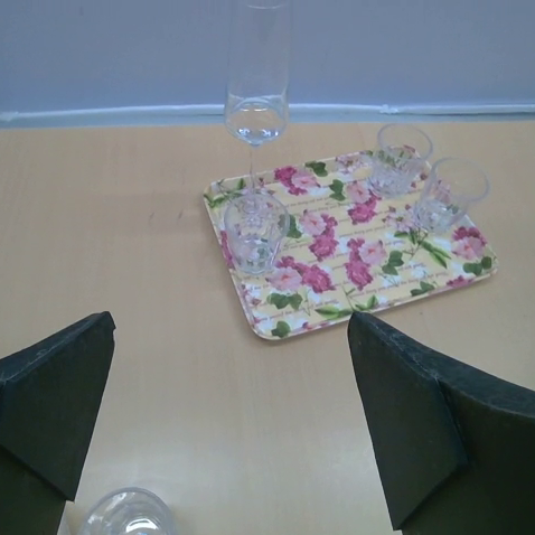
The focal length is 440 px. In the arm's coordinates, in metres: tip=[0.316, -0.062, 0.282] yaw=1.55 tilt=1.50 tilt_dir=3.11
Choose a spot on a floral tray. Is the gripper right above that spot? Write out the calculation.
Floral tray: pixel (353, 252)
Going straight down, the gripper lands at: (224, 474)
Error right in the image ≈ 0.139 m
Error up in the image ≈ 0.230 m
Image right, in the arm's axes = (cos(yaw), sin(yaw)) = (cos(1.55), sin(1.55)) = (0.021, 1.000)
Image up, in the arm's axes = (-sin(yaw), cos(yaw)) = (-1.000, 0.021)
Move = error right × image right + error up × image up = 0.139 × (0.021, 1.000) + 0.230 × (-1.000, 0.021) = (-0.227, 0.144) m
Target = tip + move = (0.316, -0.062) + (-0.227, 0.144) = (0.089, 0.082) m
Distance to move = √((-0.227)² + 0.144²) = 0.269 m
Lined up (within 0.02 m)? 0.269 ≥ 0.02, so no
